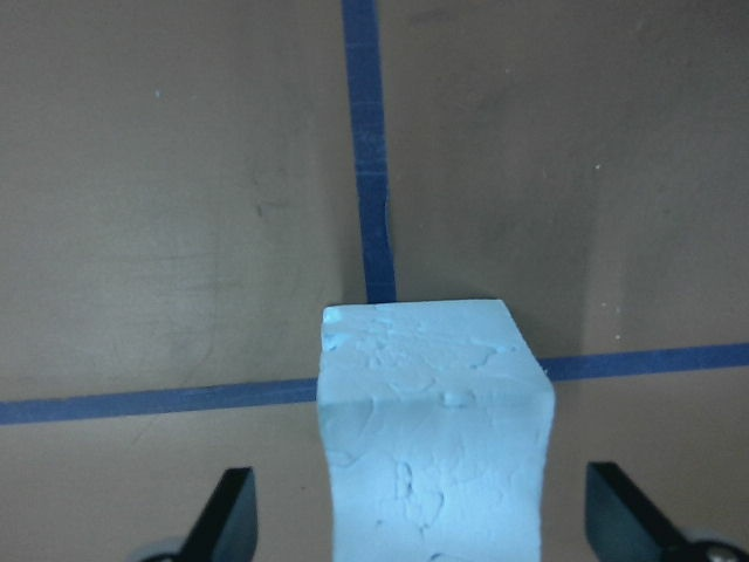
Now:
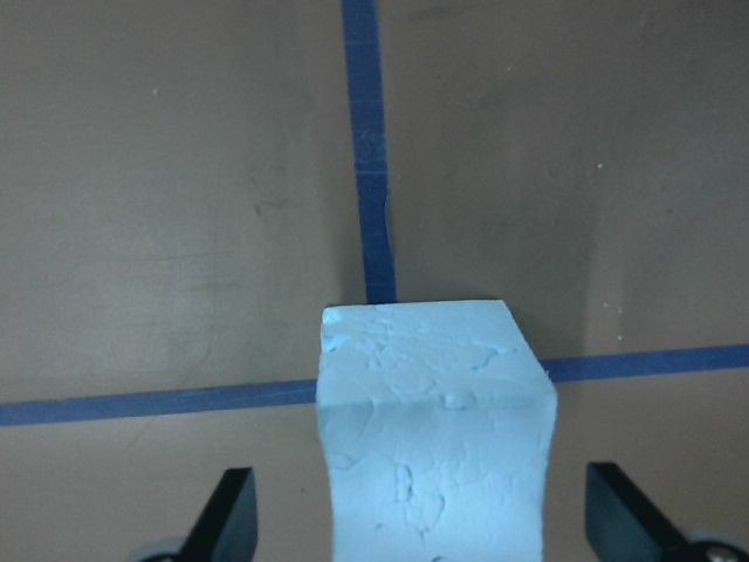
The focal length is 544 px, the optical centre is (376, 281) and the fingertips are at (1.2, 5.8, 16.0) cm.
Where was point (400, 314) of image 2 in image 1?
[400, 313]
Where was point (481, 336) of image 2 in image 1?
[480, 335]
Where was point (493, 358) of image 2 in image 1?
[491, 357]
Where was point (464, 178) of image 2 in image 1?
[460, 181]
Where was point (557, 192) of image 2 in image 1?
[556, 193]
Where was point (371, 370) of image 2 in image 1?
[371, 369]
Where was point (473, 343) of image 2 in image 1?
[472, 342]
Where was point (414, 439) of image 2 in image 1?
[413, 437]
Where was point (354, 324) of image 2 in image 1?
[354, 323]
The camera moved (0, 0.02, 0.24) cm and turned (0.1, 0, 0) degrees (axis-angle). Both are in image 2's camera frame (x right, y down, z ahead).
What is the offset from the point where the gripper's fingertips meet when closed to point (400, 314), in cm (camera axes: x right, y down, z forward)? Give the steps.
Match in image 1: (400, 313)
Lens distortion: small
Without the rotation = (400, 313) rotated by (-0.1, 0, 0) degrees = (400, 314)
Parallax in x = 400 − 400 = 0 px, too small to triangulate
Estimated depth ≈ 17.3 cm
Right of the camera = (x − centre x) × depth ÷ focal length = (400 − 376) × 17.3 ÷ 544 = 0.8 cm
Down from the camera = (y − centre y) × depth ÷ focal length = (314 − 281) × 17.3 ÷ 544 = 1.0 cm
Offset = (right, down, depth) − fingertips = (0.8, 1.0, 17.3) − (1.2, 5.8, 16.0) = (-0.4, -4.8, 1.3) cm
Would closing now pinch that exact spot? no
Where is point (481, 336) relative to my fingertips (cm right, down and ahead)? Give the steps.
Match in image 1: (480, 335)
Lens distortion: small
Without the rotation = (480, 335) rotated by (-0.1, 0, 0) degrees = (480, 336)
Parallax in x = 480 − 481 = -1 px, too small to triangulate
Estimated depth ≈ 15.7 cm
Right of the camera = (x − centre x) × depth ÷ focal length = (481 − 376) × 15.7 ÷ 544 = 3.0 cm
Down from the camera = (y − centre y) × depth ÷ focal length = (336 − 281) × 15.7 ÷ 544 = 1.6 cm
Offset = (right, down, depth) − fingertips = (3.0, 1.6, 15.7) − (1.2, 5.8, 16.0) = (1.8, -4.2, -0.3) cm
Would closing now pinch that exact spot? no
